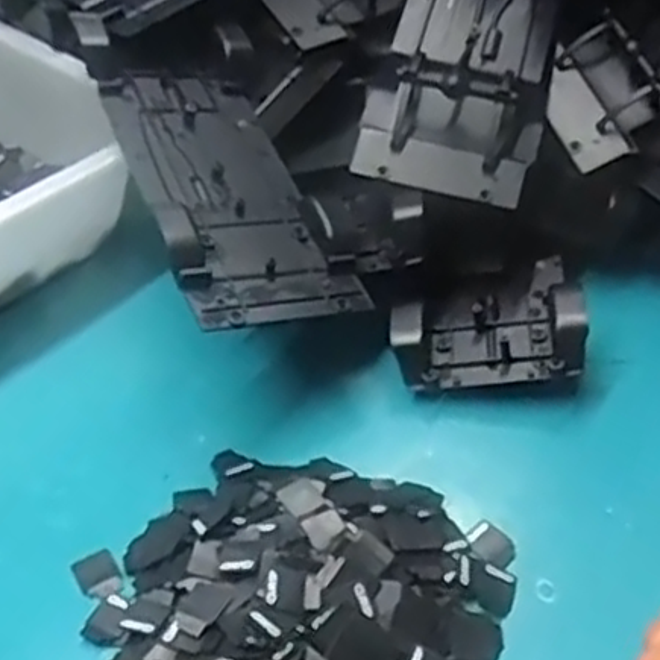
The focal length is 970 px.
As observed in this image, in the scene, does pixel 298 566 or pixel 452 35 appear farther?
pixel 452 35

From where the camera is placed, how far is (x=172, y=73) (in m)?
0.461

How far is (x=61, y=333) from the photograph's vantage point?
458mm

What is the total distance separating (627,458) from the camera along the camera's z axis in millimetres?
371

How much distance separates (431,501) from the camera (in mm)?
357

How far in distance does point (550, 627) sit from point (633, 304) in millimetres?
168

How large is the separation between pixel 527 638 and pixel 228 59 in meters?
0.295

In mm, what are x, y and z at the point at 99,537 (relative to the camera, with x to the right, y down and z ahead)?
(-82, 74, 354)

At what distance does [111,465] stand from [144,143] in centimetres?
13.8

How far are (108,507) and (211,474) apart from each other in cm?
3.9

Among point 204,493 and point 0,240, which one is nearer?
point 204,493

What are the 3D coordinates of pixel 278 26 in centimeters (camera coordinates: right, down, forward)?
(-2.4, -14.4, 46.5)

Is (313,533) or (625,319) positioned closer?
(313,533)

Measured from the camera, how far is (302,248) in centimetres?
39.4

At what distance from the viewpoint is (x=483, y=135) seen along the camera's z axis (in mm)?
415

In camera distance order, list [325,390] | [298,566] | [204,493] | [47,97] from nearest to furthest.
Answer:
[298,566]
[204,493]
[325,390]
[47,97]

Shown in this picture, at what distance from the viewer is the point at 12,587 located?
13.51 inches

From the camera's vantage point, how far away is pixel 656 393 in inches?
15.72

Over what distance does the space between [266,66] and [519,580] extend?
0.269m

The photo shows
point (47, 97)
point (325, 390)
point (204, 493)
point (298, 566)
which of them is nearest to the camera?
point (298, 566)

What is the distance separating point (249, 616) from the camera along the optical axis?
0.303 metres

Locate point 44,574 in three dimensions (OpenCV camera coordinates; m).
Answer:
(-0.099, 0.085, 0.345)

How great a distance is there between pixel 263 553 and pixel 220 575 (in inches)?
0.61
